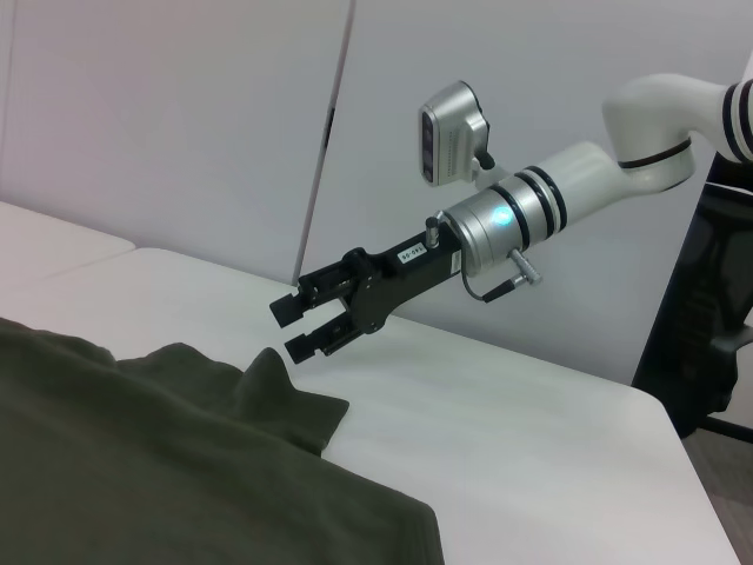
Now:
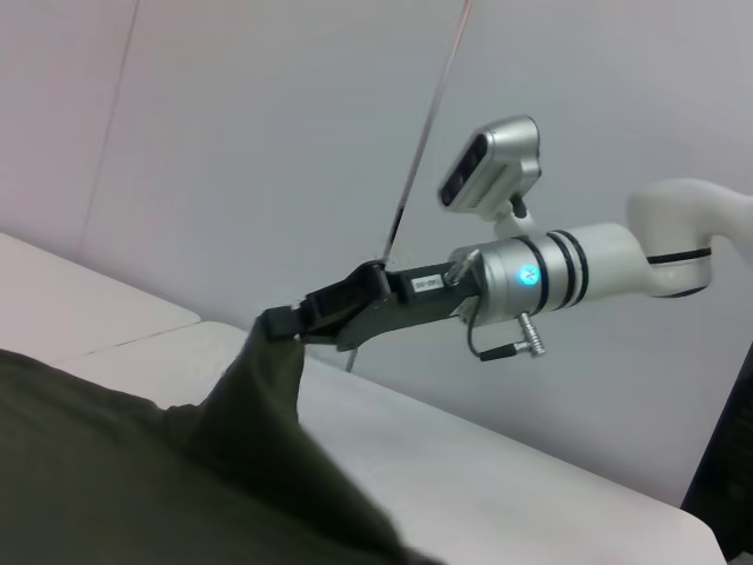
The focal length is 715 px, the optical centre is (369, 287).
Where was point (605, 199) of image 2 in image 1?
[540, 82]
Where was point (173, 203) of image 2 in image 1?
[90, 125]
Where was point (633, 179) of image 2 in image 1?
[567, 58]
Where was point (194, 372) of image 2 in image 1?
[130, 299]
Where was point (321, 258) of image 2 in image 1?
[255, 171]
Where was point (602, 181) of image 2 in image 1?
[536, 63]
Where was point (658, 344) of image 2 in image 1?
[601, 227]
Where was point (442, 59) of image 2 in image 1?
out of view
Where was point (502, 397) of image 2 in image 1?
[452, 296]
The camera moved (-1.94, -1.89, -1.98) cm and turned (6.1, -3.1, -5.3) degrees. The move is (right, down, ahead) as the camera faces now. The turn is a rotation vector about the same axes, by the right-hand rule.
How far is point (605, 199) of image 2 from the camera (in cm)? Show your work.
Same point in image 1: (540, 82)
Lens distortion: small
With the camera's turn undone = (540, 82) rotated by (-6.1, 3.1, 5.3) degrees = (592, 178)
Disparity in y = 178 − 199 = -21 px
Pixels from centre = 178 − 287 = -109 px
Depth = (focal length × move down − pixels from centre × move ahead) / disparity = (715 × (-1.89) − (-109) × (-1.98)) / (-21) = (-1351.35 − 215.82) / (-21) = -1567.17 / (-21) = 74.6 cm
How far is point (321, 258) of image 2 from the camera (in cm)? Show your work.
Same point in image 1: (255, 171)
Lens distortion: small
With the camera's turn undone = (255, 171) rotated by (-6.1, 3.1, 5.3) degrees = (303, 240)
Disparity in x = 303 − 321 = -18 px
Pixels from centre = 303 − 369 = -66 px
Depth = (focal length × move right − pixels from centre × move ahead) / disparity = (715 × (-1.94) − (-66) × (-1.98)) / (-18) = (-1387.1 − 130.68) / (-18) = -1517.78 / (-18) = 84.3 cm
